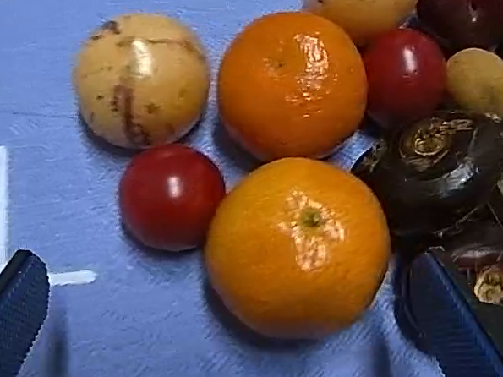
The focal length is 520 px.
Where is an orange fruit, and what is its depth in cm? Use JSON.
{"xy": [297, 243], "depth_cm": 11.7}
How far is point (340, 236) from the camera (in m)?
0.118
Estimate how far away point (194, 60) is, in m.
0.157
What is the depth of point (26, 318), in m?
0.103
